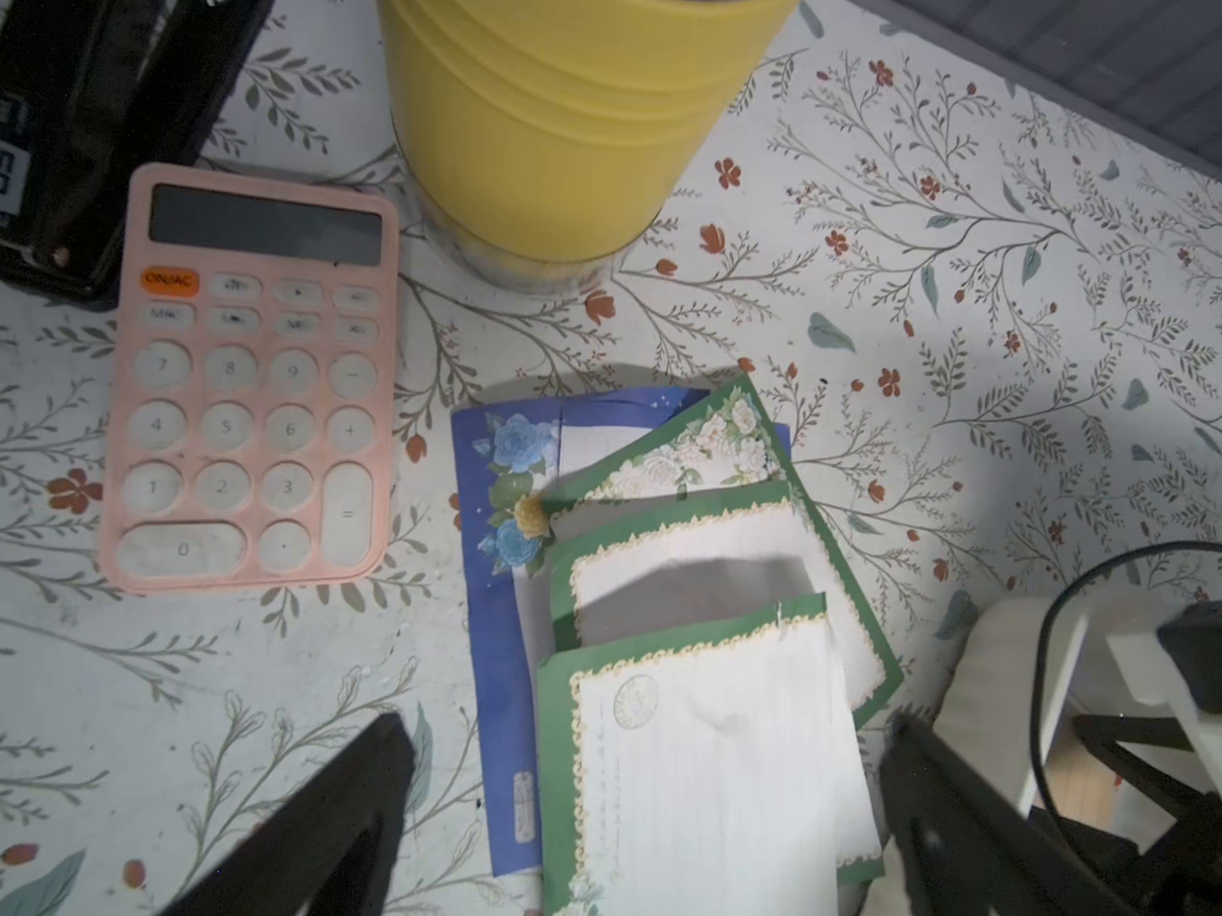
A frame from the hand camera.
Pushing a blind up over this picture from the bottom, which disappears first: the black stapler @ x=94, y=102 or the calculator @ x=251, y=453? the calculator
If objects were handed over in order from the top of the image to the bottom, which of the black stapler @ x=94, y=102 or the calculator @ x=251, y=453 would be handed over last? the calculator
